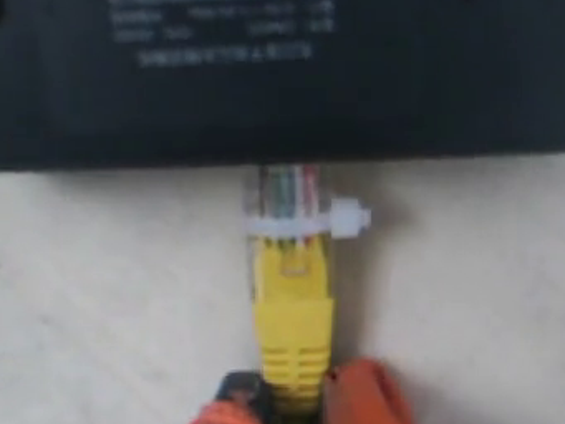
In camera coordinates, the point at x=433, y=287 has a depth of 0.121 metres.
Relative to the camera, the point at x=547, y=189 sits at a depth of 0.116 metres.
The point at x=302, y=130 and the point at x=45, y=252 are 0.055 metres apart.
The point at x=45, y=252 is at a depth of 0.128 metres.
The point at x=25, y=332 is at a depth of 0.132 metres.
The point at x=302, y=130 has a depth from the camera of 0.093 metres.
